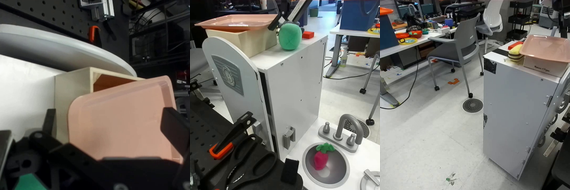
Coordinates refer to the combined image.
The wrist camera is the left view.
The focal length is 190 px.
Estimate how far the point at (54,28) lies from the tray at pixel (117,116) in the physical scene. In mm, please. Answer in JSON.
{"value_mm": 263}
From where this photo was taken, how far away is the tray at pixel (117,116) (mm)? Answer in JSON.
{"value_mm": 222}
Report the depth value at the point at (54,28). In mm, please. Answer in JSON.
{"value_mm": 397}
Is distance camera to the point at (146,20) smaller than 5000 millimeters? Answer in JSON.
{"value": true}
